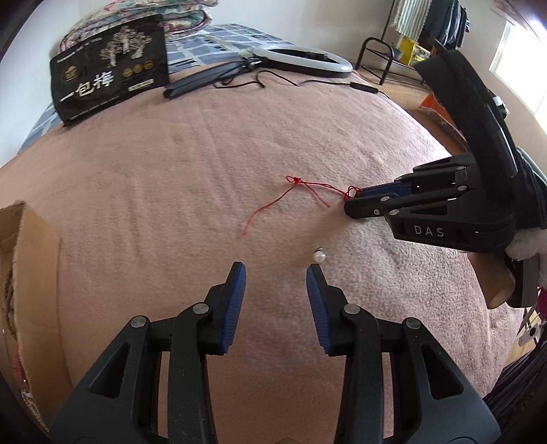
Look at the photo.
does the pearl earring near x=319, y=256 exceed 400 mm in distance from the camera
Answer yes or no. no
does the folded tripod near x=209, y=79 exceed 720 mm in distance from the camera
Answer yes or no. no
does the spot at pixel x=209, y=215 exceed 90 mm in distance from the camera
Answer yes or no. yes
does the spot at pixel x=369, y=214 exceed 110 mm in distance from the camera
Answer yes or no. yes
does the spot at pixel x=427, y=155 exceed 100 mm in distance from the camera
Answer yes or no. yes
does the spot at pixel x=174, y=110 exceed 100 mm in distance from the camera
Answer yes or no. yes
